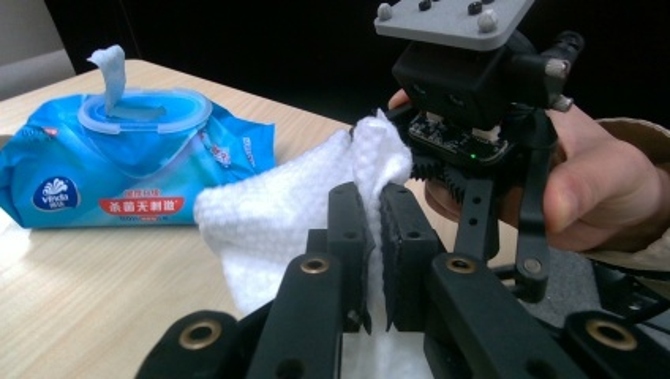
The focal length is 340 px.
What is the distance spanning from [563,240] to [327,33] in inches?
33.61

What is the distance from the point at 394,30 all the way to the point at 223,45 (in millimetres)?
1116

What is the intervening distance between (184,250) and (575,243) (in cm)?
27.1

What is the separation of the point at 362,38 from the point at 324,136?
53.5 centimetres

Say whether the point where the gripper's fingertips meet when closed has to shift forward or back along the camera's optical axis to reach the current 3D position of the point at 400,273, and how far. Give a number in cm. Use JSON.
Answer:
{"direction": "back", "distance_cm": 3.8}

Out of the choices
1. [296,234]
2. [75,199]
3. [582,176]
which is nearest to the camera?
[296,234]

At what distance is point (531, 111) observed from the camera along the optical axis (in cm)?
13.6

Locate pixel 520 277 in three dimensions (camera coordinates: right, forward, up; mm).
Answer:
(62, 114, -29)

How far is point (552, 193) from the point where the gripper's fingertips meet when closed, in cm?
6.6

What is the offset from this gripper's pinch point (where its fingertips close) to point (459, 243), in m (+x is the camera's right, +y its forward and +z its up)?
(0.036, 0.012, -0.012)

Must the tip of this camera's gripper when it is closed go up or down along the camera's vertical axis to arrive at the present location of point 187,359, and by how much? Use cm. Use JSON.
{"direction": "down", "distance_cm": 1.8}

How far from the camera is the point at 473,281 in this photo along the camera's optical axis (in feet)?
0.20

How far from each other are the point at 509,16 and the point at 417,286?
0.09 metres

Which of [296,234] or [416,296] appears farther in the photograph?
[296,234]

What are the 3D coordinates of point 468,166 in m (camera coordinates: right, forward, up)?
(0.055, 0.141, 0.010)

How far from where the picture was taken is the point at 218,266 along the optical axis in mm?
272

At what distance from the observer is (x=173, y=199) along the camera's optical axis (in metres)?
0.28

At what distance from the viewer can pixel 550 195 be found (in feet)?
0.39

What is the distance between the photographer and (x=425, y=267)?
0.07m

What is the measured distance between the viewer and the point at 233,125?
343 mm

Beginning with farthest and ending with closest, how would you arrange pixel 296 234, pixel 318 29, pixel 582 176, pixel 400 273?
pixel 318 29
pixel 582 176
pixel 296 234
pixel 400 273

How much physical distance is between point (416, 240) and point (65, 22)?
1.59m

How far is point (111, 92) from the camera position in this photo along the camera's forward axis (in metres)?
0.27

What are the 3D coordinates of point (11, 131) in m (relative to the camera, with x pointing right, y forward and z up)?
(-0.346, 0.363, 0.062)

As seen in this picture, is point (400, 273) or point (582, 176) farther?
point (582, 176)

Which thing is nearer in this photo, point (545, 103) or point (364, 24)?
point (545, 103)

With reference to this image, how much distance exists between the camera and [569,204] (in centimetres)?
11.6
